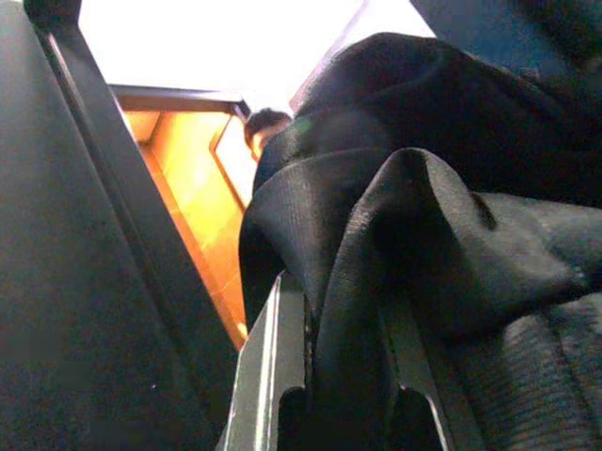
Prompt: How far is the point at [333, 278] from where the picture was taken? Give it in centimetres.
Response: Around 7.5 cm.

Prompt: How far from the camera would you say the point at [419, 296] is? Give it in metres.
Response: Roughly 0.084 m from the viewpoint.

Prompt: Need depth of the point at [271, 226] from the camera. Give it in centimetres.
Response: The point at [271, 226] sits about 9.7 cm away.

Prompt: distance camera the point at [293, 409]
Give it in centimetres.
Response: Close to 6.5 cm.

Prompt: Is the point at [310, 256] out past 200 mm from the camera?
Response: no

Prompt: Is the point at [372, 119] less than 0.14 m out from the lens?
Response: yes

